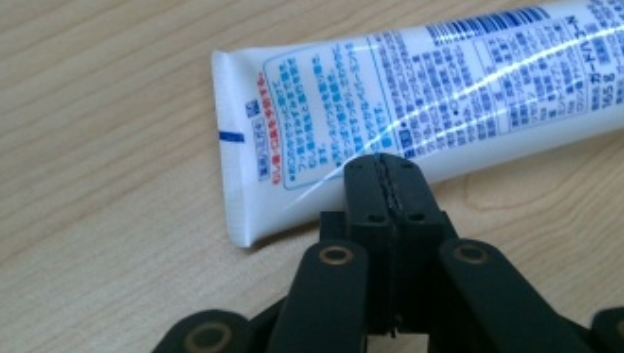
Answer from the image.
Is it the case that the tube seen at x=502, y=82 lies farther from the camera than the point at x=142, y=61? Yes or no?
No
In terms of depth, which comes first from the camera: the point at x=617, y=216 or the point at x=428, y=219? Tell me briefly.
The point at x=428, y=219 is closest.
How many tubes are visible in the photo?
There is one tube visible in the photo.
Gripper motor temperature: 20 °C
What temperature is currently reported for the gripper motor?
20 °C.
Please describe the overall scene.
A white tube printed with blue and red text lies on a surface with a light wood grain. The black jaws of a gripper extend from the bottom of the view and appear closed together in front of the tube.
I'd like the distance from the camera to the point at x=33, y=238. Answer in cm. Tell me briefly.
Depth: 12 cm.
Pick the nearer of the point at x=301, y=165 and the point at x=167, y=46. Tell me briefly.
Looks like the point at x=301, y=165.
